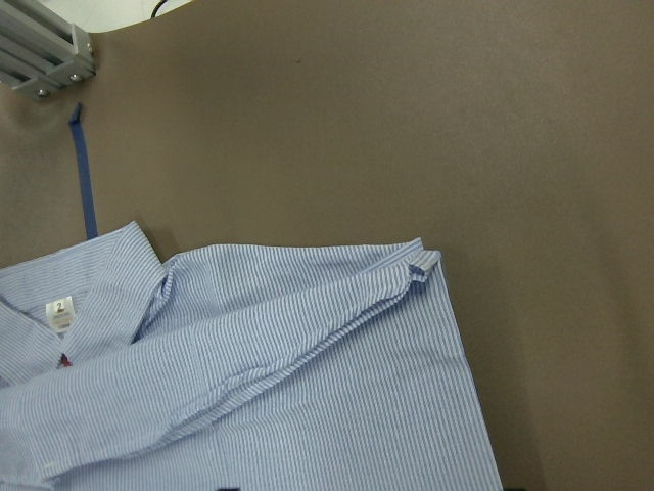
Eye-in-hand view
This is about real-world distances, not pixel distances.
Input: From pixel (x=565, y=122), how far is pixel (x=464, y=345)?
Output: Roughly 139 millimeters
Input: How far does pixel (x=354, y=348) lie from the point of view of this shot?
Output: Roughly 283 millimeters
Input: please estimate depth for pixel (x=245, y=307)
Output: Roughly 302 millimeters
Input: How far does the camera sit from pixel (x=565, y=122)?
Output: Roughly 268 millimeters
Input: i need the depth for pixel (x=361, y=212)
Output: Roughly 294 millimeters
